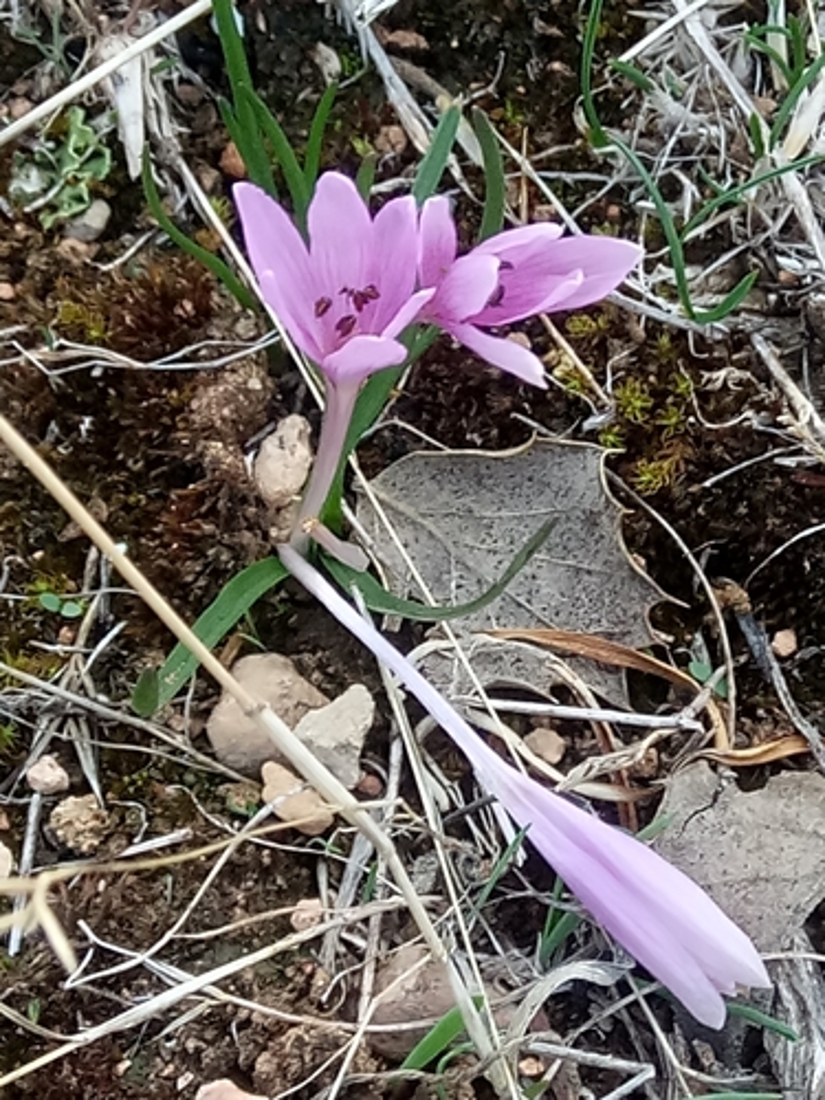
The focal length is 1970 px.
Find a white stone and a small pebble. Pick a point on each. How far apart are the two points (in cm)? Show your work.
White stone: pixel (271, 691), depth ~ 22.6 cm
Small pebble: pixel (284, 463), depth ~ 23.1 cm
Difference in the image plane ~ 2.6 cm
Depth difference = 23.1 - 22.6 = 0.5 cm
Total distance = sqrt(difference in the image plane**2 + depth difference**2) = sqrt(2.6**2 + 0.5**2) = 2.6 cm
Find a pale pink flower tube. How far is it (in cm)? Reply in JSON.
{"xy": [588, 854], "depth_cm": 20.5}
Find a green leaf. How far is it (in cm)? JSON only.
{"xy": [421, 608], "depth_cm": 21.8}
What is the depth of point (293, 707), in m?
0.227
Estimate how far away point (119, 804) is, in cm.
22.5
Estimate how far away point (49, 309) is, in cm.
23.5
